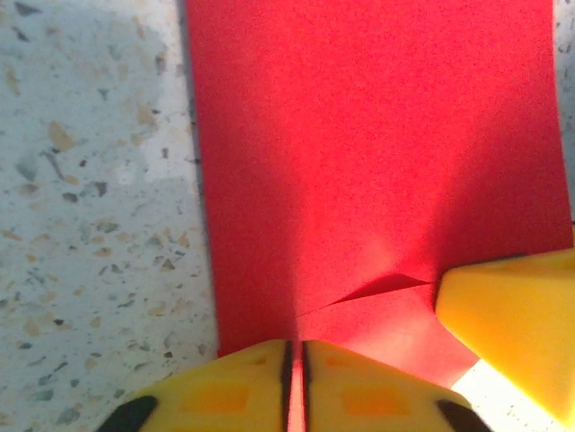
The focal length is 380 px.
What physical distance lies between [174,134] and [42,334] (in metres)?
0.042

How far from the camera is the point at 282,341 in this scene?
86 millimetres

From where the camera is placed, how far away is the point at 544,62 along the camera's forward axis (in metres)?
0.107

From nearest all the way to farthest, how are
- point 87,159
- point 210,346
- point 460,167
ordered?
point 87,159
point 210,346
point 460,167

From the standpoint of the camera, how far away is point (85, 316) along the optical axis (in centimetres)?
6.8

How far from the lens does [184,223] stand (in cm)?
7.2

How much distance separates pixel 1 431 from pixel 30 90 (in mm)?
59

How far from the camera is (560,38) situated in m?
0.110

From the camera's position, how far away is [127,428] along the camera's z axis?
55 millimetres

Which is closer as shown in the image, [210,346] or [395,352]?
[210,346]

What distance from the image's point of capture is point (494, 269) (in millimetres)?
93

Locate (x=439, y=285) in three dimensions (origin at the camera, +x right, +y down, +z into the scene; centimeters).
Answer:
(4.5, 2.1, 11.0)

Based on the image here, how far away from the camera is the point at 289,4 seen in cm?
6.9

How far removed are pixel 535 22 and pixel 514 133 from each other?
3.0 cm

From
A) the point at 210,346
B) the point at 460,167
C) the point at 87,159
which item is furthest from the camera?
the point at 460,167

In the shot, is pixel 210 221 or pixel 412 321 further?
pixel 412 321

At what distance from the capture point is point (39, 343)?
6.5cm

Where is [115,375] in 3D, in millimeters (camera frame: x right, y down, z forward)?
(-34, 32, 74)

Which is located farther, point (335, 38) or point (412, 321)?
point (412, 321)

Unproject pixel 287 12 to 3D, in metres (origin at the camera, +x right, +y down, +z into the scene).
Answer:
(0.000, -0.038, 0.069)

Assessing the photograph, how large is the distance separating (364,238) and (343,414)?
4.5cm
